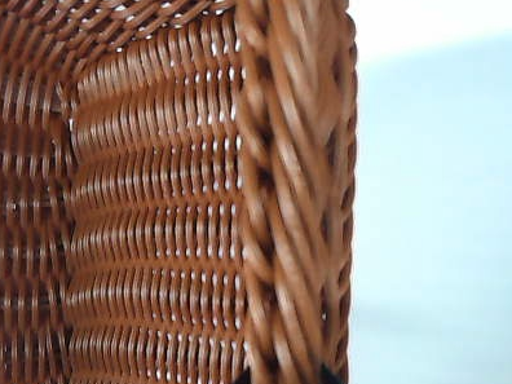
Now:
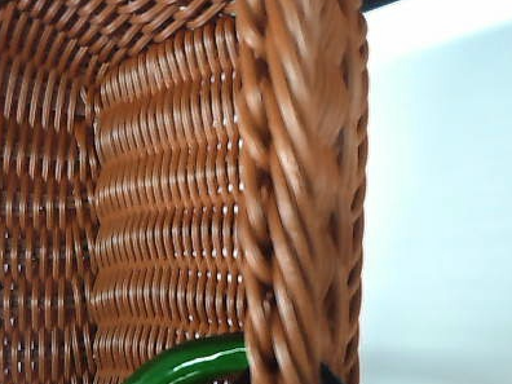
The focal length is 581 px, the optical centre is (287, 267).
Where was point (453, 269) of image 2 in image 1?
[478, 205]
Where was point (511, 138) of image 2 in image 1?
out of view
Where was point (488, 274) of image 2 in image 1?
out of view
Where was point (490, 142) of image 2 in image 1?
out of view
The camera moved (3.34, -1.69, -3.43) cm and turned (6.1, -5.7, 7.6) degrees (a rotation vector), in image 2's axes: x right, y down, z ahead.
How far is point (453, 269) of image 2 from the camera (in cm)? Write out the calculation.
Same point in image 1: (478, 205)
Lens distortion: small
Corrected for the turn = (478, 205) rotated by (-6.1, 5.7, -7.6) degrees = (536, 236)
Parallax in x = 536 - 453 = 83 px
Pixels from centre = 536 - 287 = 249 px
Depth = (focal length * move right - pixels from centre * move ahead) / parallax = (581 * 3.34 - 249 * (-3.43)) / 83 = (1940.54 - (-854.07)) / 83 = 2794.61 / 83 = 33.7 cm
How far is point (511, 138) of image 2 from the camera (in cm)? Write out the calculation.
Same point in image 1: out of view, so can't triangulate
Depth by eye ≈ 34.0 cm
